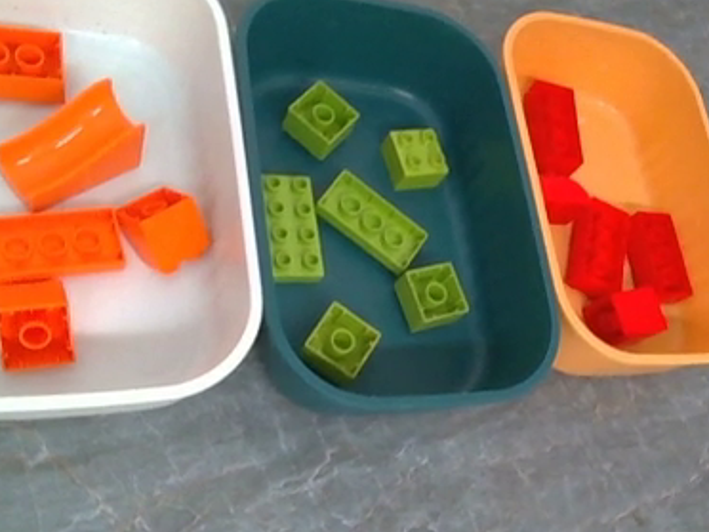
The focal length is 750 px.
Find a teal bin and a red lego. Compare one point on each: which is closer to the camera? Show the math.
Teal bin: at (406, 63), depth ≈ 47.5 cm
Red lego: at (656, 254), depth ≈ 52.3 cm
Depths: 47.5 < 52.3
Answer: teal bin
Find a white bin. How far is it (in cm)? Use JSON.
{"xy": [140, 20], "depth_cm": 41.1}
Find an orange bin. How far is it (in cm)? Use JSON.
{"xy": [643, 121], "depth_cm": 56.4}
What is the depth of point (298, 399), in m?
0.395
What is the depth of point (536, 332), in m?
0.420
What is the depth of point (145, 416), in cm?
37.4
